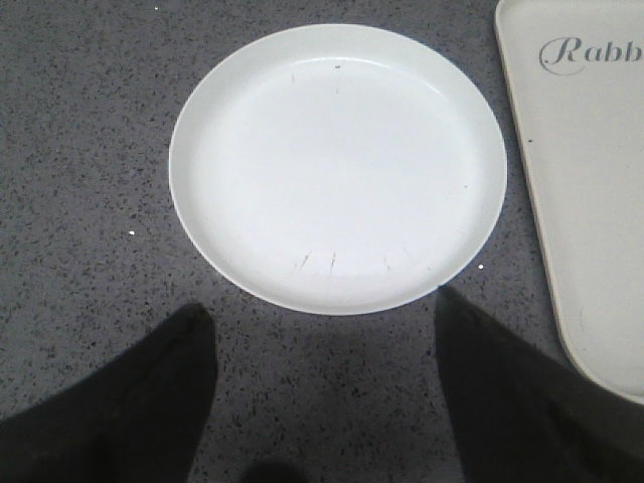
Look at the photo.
Would you say point (477, 327) lies more than 0.2 metres from where the camera is? True or false? Answer: False.
Is point (466, 431) nearer the camera than point (193, 212), or is it the reverse? Answer: Point (466, 431).
Give me the range from the camera to point (183, 336). In m, please. Answer: 0.098 metres.
Compute the depth of point (540, 294) in camera coordinates. In m, please. Answer: 0.258 metres.
Is point (338, 305) in excess of 0.13 metres from the lens? True or false? Answer: True.
What's the as-the-crow-flies distance from point (183, 336) to point (193, 212) in m? Answer: 0.175 metres.
depth of point (323, 354)
In m, please. Answer: 0.244 metres.
